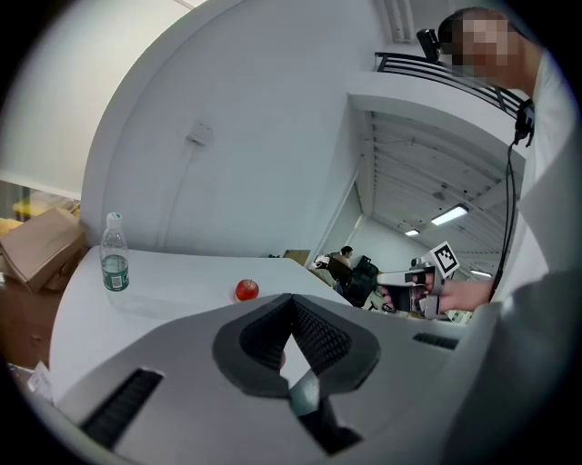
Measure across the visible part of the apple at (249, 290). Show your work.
Actual size ≈ 7.6 cm
Endpoints: (235, 290), (258, 290)
Size in the image = 258 - 235 = 23 px
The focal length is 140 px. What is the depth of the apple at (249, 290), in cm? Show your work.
Distance = focal length × actual size / size in the image = 140 × 7.6 / 23 = 46.3 cm
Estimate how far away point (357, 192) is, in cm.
342.2
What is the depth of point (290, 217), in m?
1.160
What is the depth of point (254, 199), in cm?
78.1
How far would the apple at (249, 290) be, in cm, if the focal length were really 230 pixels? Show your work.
Distance = focal length × actual size / size in the image = 230 × 7.6 / 23 = 76.0 cm
